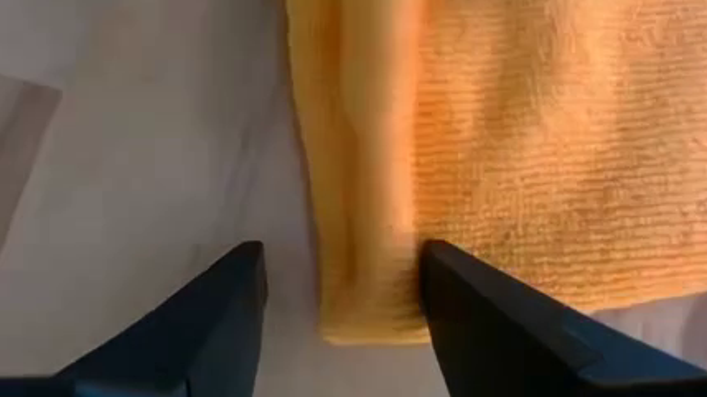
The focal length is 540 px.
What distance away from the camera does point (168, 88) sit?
108mm

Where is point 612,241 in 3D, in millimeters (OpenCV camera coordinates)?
(52, 9, 116)

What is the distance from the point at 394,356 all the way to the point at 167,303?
52 mm

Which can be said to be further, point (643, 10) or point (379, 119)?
point (643, 10)

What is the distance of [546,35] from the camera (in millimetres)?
119

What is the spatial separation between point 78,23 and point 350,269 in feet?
0.25

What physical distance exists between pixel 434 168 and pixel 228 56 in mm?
50

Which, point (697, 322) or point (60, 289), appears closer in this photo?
point (60, 289)

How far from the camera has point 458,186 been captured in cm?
11.3

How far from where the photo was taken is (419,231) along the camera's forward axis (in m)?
0.11

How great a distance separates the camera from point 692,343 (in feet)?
0.42

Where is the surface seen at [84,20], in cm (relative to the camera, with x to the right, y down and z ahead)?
(-5.7, -3.8, 10.6)

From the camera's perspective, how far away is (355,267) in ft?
0.35

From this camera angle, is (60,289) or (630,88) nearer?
(60,289)

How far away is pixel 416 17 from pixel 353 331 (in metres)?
0.06

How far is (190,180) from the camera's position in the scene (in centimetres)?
10.6

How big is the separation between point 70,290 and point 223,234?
31 mm

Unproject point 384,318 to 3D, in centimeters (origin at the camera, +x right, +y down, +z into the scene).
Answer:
(0.6, 2.3, 10.5)

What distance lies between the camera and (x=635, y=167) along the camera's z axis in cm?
12.1

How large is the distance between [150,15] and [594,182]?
101mm

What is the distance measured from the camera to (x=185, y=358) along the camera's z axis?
0.198ft
